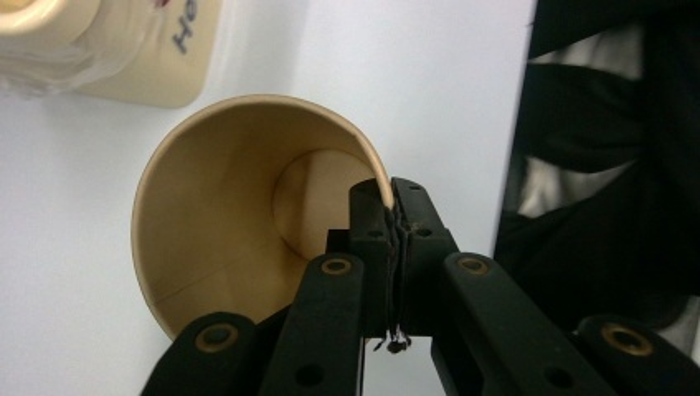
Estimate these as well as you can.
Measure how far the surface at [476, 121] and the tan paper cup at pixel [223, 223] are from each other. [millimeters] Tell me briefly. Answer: About 218 mm, straight-line.
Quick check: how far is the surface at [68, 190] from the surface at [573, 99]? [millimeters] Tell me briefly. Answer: Around 411 mm, point to point.
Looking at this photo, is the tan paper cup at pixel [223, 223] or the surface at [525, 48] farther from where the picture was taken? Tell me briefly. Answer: The surface at [525, 48], by depth.
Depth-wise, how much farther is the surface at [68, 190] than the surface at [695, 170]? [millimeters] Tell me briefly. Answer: 55 mm behind.
